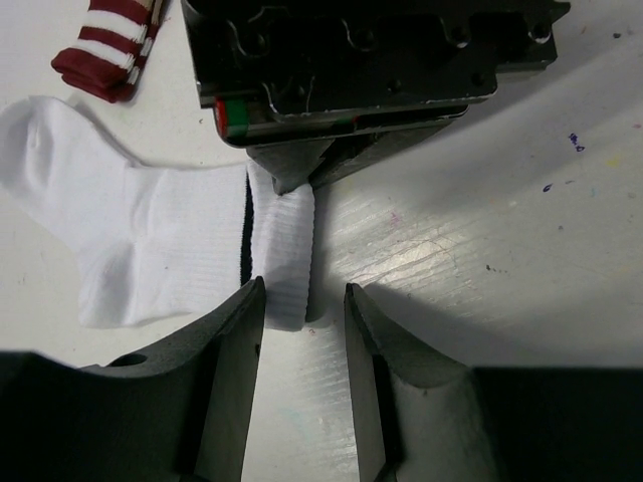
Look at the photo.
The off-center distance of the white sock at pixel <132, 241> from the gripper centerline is 10.6 cm left.
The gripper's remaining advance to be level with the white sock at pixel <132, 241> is 6.5 cm.
